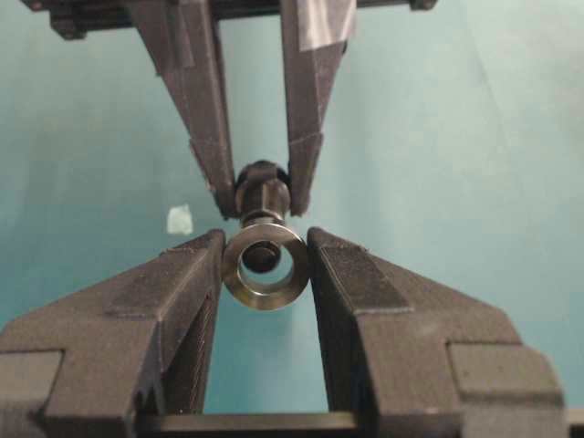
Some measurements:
Q1. How far from pixel (533, 260) is the washer near (265, 297)? A rough figure will do.
A1. About 5 in, straight-line.

Q2. Along the viewing direction, how far away is the washer near (265, 297)? A rough figure will do.
A2. The washer near (265, 297) sits about 6 in away.

Q3. i need the depth for pixel (437, 203)
A rough figure will do.
A3. 10 in or so.

Q4. What's nearer the camera in this picture, pixel (162, 213) or pixel (37, 374)?
A4. Closer: pixel (37, 374)

Q5. Pick the farther one: pixel (400, 38) or pixel (490, 250).
A5. Pixel (400, 38), by depth.

